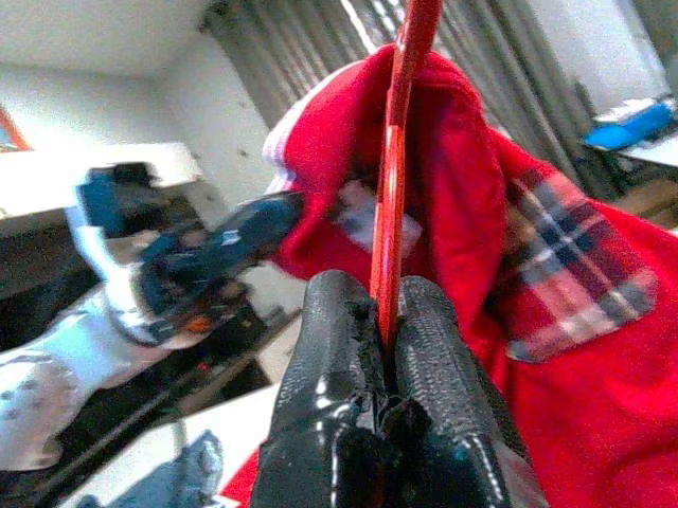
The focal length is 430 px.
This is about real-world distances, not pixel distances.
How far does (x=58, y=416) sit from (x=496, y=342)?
11.13 inches

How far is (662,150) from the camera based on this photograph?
3.283 feet

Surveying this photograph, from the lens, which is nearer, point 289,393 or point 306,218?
point 289,393

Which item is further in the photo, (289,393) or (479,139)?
(479,139)

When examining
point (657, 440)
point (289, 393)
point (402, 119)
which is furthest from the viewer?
point (657, 440)

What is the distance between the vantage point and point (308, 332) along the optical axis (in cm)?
7.0

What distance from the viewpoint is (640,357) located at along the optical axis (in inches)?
8.72

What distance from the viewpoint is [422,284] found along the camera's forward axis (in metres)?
0.086

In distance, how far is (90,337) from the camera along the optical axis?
264mm

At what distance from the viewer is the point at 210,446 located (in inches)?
29.91

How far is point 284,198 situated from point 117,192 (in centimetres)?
11.0

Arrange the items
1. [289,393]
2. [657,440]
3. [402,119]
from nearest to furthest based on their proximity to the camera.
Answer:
[289,393] < [402,119] < [657,440]

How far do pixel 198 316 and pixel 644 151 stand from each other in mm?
1230

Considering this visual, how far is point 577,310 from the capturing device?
0.794 feet

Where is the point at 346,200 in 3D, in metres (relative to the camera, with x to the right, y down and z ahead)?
(0.005, -0.027, 0.232)

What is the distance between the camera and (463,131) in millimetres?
213

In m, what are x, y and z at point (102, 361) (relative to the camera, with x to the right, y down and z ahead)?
(-0.149, 0.070, 0.268)

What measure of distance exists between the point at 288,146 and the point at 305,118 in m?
0.018

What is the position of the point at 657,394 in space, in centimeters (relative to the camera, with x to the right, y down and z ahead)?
(15.6, 7.0, 20.8)

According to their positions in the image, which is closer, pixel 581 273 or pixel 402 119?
pixel 402 119

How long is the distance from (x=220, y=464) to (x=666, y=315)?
0.658 meters

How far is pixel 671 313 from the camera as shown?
0.225 metres

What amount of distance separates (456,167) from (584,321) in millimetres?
116
